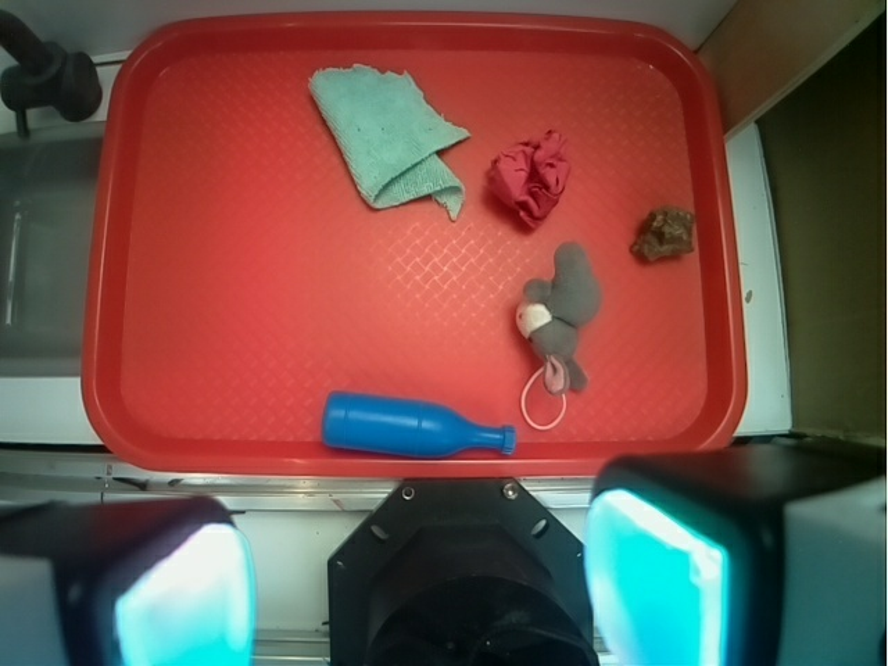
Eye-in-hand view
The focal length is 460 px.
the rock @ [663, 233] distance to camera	28.3 centimeters.
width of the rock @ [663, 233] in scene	3.4 centimeters.
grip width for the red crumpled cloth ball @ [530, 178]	5.1 centimeters.
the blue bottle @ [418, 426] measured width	3.2 centimeters.
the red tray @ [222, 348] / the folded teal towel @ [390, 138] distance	17.7 centimeters.
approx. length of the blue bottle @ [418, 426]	11.4 centimeters.
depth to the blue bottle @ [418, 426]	26.4 centimeters.
